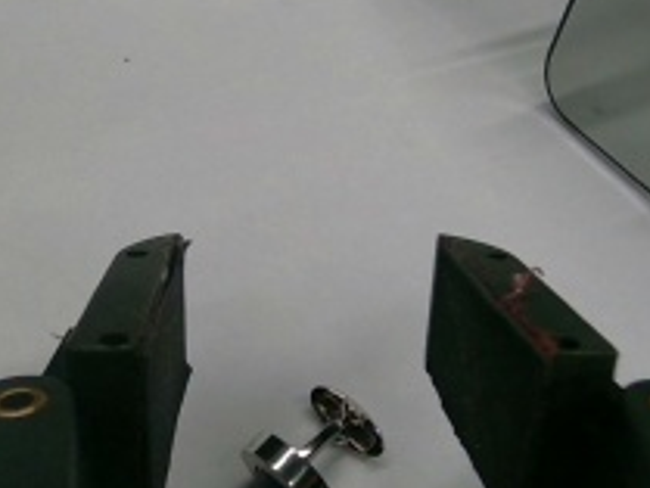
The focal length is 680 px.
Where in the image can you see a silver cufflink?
[309,452]

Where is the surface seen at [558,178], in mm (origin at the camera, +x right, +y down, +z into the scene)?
(60, -17, 186)

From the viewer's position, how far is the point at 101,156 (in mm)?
170

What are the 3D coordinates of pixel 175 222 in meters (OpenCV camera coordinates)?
(-0.036, -0.005, 0.159)

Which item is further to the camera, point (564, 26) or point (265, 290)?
point (564, 26)

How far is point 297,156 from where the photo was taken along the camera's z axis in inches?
7.03

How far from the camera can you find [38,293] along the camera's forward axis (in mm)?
142

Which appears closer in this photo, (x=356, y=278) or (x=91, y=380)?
(x=91, y=380)

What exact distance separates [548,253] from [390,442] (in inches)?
2.57

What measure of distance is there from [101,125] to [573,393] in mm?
143

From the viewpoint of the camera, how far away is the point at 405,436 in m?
0.13

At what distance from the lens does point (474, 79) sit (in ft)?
0.68

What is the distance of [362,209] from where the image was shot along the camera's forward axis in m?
0.17

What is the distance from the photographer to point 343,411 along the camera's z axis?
13.0cm

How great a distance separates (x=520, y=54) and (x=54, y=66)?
0.467ft

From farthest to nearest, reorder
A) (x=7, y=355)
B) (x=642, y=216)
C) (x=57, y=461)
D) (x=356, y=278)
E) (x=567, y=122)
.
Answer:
(x=567, y=122), (x=642, y=216), (x=356, y=278), (x=7, y=355), (x=57, y=461)

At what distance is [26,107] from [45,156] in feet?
0.07

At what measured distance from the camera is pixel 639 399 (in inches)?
2.82
